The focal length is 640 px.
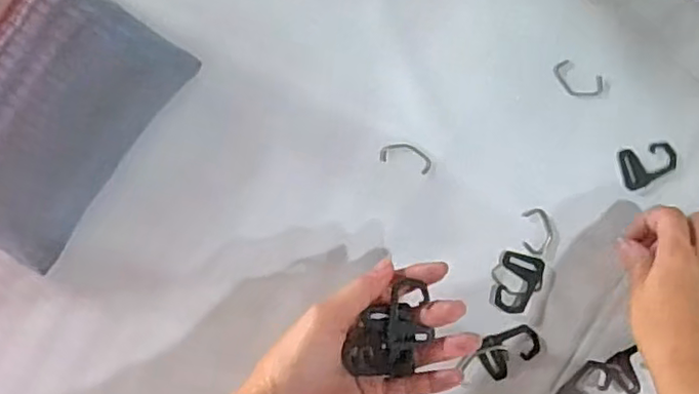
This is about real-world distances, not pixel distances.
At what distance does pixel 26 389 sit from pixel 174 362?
0.093m

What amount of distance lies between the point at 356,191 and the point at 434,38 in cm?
12.1

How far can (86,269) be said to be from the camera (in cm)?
43.9

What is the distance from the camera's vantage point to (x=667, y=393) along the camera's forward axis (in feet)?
1.120

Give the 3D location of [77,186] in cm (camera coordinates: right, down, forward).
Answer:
(-16.6, -0.7, 43.4)

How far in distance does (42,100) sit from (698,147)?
0.441 meters

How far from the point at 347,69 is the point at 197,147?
0.370 feet

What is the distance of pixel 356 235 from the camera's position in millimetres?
448

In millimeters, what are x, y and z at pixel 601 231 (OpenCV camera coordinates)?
(181, 25, 435)

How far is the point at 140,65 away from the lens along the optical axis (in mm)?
434

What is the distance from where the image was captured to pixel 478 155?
0.446 m

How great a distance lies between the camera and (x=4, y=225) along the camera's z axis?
43.0 cm

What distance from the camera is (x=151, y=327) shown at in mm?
441

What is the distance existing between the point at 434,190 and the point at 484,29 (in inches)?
4.78

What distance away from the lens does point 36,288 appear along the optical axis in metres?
0.444

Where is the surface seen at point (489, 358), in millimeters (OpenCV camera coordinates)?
(98, 113, 434)

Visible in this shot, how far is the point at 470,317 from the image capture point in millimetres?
435

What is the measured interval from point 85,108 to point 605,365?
15.09 inches
